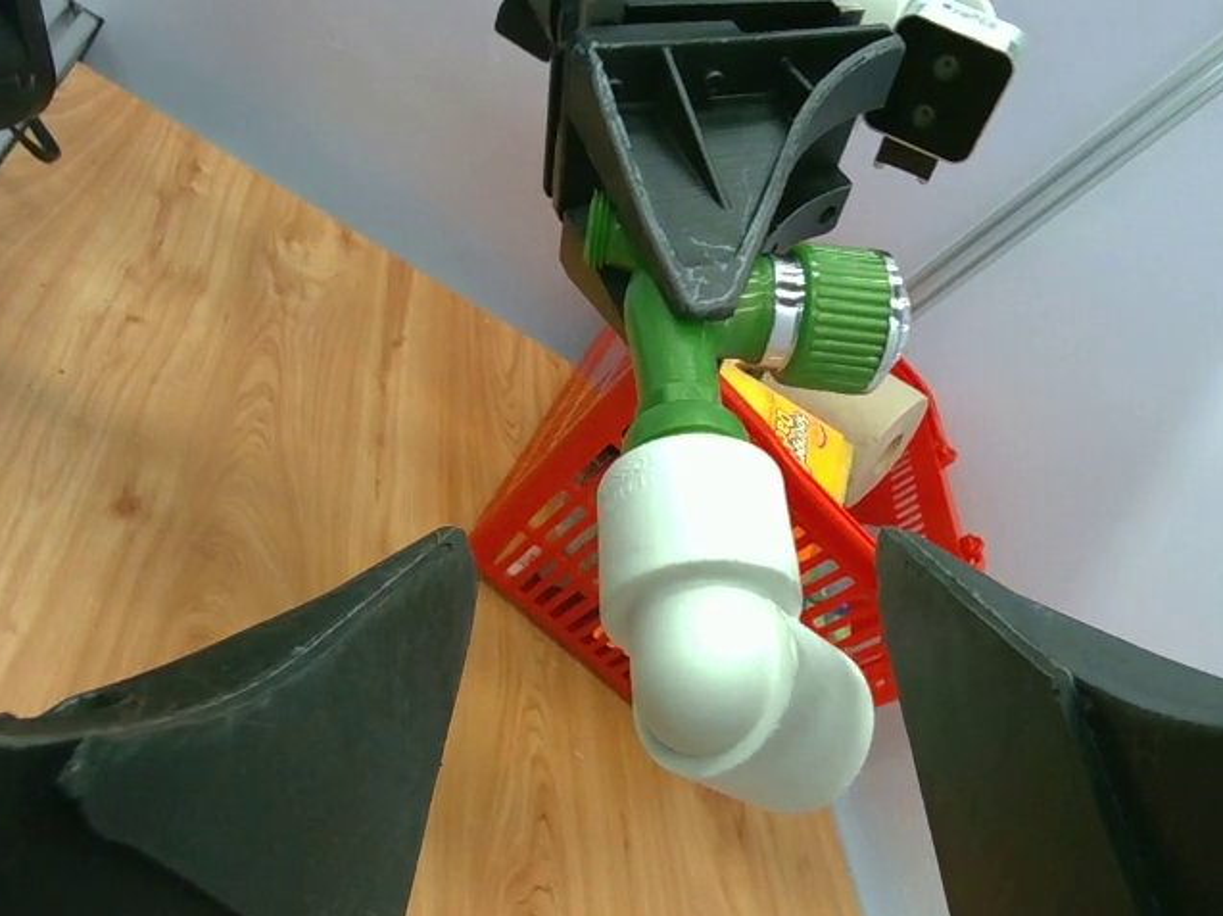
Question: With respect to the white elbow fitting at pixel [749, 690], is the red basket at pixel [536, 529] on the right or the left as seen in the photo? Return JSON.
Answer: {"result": "left"}

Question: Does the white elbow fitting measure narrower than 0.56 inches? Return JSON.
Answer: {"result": false}

